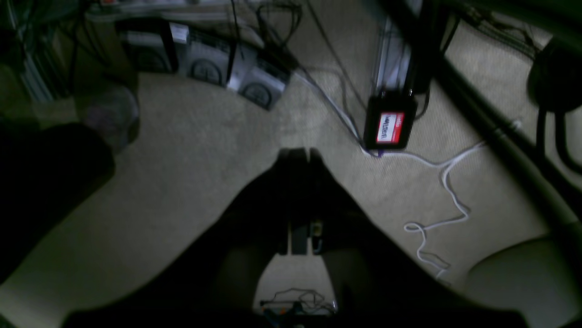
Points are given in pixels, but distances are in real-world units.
The Euclidean distance from the point at (309, 294) to the point at (252, 161) measures 82.7cm.
The point at (236, 30) is at a depth of 50.7cm.
In camera coordinates, the point at (92, 53) has a depth of 54.8cm.
From the lens, the point at (309, 294) is about 122.5cm away.
In this image, the depth of the point at (164, 18) is roughly 48.1cm.
